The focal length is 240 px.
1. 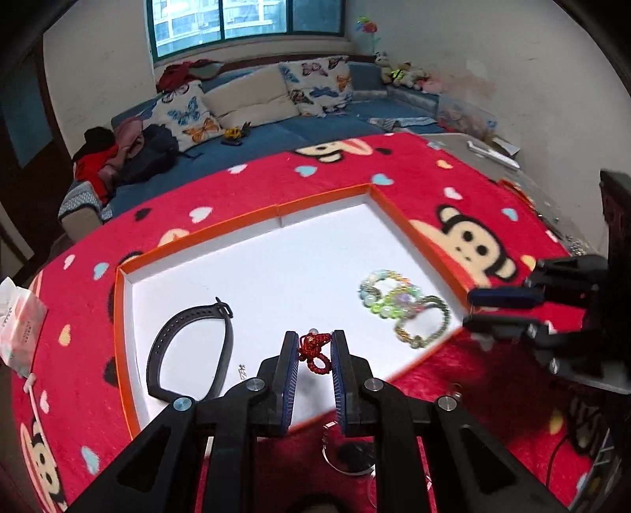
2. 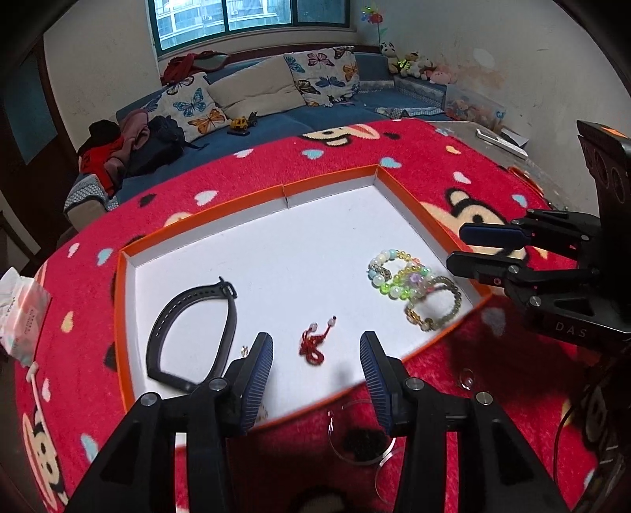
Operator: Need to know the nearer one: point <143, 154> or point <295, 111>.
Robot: Point <143, 154>.
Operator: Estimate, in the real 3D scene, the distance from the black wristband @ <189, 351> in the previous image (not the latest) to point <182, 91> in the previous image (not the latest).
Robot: Around 164.0 centimeters.
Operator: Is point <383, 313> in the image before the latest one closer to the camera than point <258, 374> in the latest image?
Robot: No.
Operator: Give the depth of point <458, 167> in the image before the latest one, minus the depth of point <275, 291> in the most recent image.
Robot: 17.8 centimeters.
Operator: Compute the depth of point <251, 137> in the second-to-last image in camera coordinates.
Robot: Around 117.9 centimeters.
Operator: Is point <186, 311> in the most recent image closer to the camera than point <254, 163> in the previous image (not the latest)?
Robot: Yes.
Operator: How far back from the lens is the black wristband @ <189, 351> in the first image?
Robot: Around 17.7 centimeters.
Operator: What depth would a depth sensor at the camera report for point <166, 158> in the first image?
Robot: Around 94.9 centimeters.
